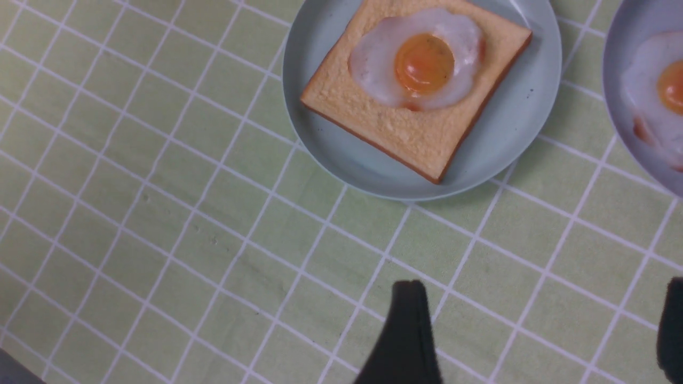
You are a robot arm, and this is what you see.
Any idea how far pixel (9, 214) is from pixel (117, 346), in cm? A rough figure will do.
It comes to 15 cm.
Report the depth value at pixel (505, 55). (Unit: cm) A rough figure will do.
Close to 32 cm.
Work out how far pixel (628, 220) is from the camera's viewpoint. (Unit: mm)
Roughly 312 mm from the viewpoint.
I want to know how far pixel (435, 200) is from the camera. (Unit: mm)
It's roughly 340 mm from the lens.
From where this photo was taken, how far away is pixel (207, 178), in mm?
378 mm from the camera.
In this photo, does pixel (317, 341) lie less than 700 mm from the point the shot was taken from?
Yes.
